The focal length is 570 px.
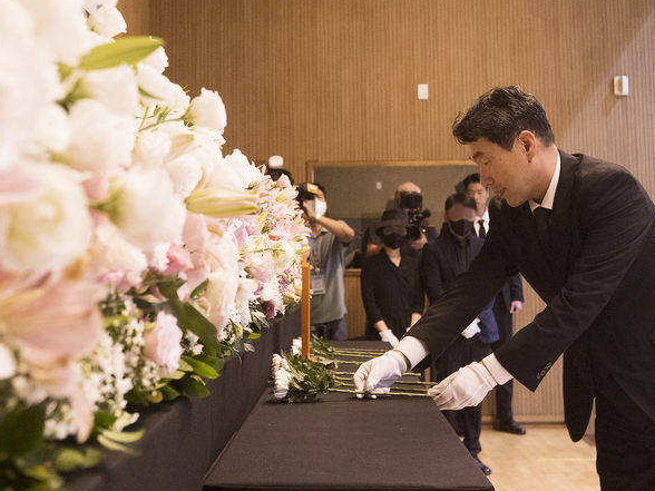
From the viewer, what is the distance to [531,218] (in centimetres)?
160

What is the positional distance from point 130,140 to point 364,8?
4185 mm

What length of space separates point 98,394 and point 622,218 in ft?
4.39

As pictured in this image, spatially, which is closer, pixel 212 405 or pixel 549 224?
pixel 212 405

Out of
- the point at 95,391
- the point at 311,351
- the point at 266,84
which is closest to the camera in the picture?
the point at 95,391

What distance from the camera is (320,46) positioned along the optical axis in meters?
4.25

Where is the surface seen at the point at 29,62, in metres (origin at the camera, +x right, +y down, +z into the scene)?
(-0.17, -0.10, 0.32)

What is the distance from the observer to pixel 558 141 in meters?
4.23

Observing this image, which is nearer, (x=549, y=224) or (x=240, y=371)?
(x=240, y=371)

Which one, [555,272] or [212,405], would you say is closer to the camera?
[212,405]

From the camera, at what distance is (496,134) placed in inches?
58.9

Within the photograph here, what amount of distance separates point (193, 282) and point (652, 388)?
1.27m

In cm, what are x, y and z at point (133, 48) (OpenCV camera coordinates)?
(-16, -16, 47)

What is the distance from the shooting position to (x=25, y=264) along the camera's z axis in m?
0.33

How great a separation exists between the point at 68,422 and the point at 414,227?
3.32 meters

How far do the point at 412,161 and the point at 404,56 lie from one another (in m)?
0.80

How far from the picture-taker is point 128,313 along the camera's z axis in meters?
0.54

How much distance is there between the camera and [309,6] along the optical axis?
4250 mm

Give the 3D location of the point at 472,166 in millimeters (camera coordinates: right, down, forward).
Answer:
(1075, -584, 4174)

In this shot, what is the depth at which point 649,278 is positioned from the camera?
144 centimetres

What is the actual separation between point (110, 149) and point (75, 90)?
0.08 m

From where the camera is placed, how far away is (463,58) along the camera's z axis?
13.9 ft

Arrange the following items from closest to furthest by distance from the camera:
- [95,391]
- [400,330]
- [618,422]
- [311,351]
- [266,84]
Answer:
1. [95,391]
2. [618,422]
3. [311,351]
4. [400,330]
5. [266,84]
